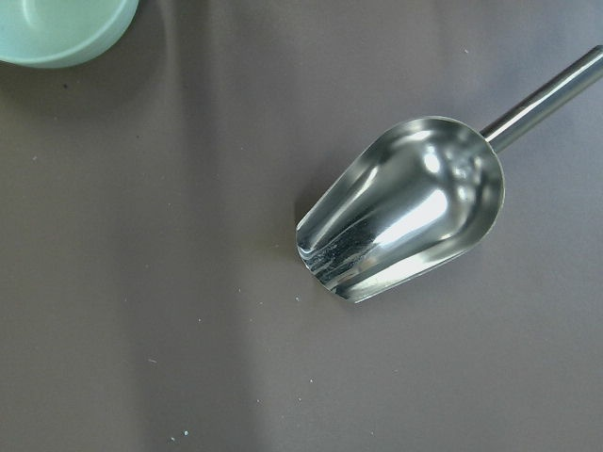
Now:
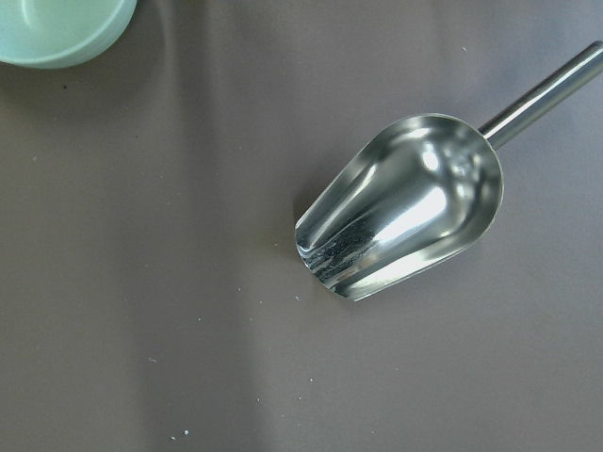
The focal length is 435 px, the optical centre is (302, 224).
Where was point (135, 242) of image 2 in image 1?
[135, 242]
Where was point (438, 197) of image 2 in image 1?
[439, 199]
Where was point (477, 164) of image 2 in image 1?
[478, 167]
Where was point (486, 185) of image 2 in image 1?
[487, 188]
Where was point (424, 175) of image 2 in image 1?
[425, 178]
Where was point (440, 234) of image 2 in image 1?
[441, 237]
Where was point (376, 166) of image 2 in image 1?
[377, 168]
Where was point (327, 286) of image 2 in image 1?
[328, 288]
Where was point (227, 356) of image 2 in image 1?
[227, 357]
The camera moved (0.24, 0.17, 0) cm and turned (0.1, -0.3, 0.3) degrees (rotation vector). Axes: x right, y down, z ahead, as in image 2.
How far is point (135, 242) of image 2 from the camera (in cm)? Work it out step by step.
Same point in image 1: (135, 242)
Lens distortion: small
Without the rotation = (135, 242) rotated by (-0.1, 0.3, -0.3) degrees = (138, 244)
Disparity in x = 138 - 135 = 3 px, too small to triangulate
Depth by eye ≈ 32.7 cm
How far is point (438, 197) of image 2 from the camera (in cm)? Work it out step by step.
Same point in image 1: (439, 199)
Lens distortion: small
Without the rotation = (439, 199) rotated by (-0.1, 0.3, -0.3) degrees = (441, 199)
Disparity in x = 441 - 438 = 3 px, too small to triangulate
Depth by eye ≈ 30.5 cm
